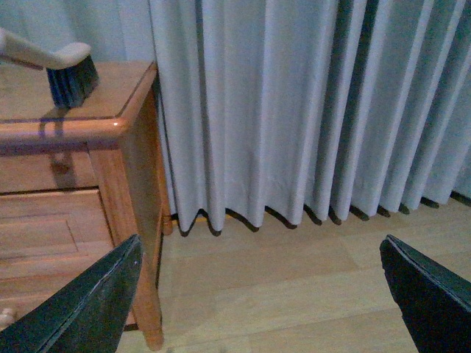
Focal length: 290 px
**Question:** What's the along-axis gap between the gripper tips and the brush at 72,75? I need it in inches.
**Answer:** 13.7

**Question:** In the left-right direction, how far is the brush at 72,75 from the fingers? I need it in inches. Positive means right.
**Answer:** -9.3

